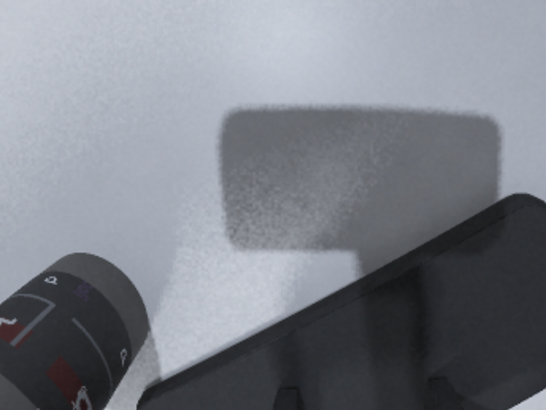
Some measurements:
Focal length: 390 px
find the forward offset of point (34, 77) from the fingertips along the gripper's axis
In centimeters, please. 1.3 cm
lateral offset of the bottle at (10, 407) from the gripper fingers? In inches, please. Left: 3.0 in
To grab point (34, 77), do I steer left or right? Left
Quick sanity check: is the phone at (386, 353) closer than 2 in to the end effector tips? Yes
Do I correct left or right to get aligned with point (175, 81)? Left
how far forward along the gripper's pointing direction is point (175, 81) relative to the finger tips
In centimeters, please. 1.2 cm
